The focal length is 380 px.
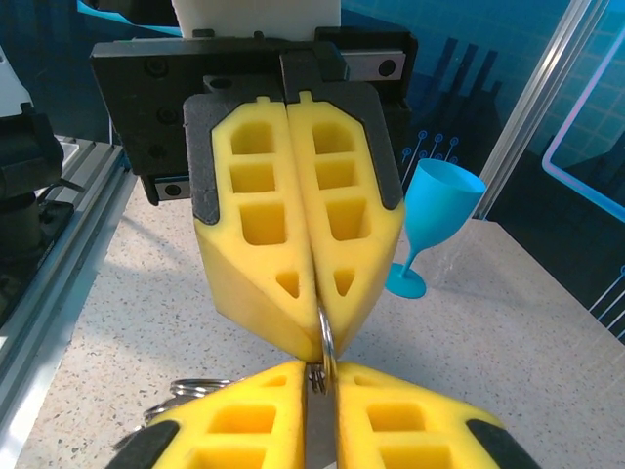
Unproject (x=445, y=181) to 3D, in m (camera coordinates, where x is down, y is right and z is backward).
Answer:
(-0.072, 0.166, -0.479)

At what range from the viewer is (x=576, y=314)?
58.7cm

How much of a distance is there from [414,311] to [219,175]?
44.0cm

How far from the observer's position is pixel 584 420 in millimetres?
407

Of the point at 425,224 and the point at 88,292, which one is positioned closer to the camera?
the point at 88,292

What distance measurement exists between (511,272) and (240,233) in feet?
2.184

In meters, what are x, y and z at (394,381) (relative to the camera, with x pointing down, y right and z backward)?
(0.029, 0.016, -0.078)

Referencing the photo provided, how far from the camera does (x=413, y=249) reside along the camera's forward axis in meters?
0.501

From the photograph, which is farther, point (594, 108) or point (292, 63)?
point (594, 108)

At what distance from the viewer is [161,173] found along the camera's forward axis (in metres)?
0.136

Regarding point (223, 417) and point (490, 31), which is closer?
point (223, 417)

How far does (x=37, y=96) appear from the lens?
589mm

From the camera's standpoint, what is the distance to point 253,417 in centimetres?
7.2

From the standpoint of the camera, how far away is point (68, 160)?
0.575m

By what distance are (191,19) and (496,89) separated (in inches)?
29.53

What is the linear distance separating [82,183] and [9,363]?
1.002 ft

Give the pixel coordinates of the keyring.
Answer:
[328, 338]

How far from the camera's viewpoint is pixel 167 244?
47.2 centimetres
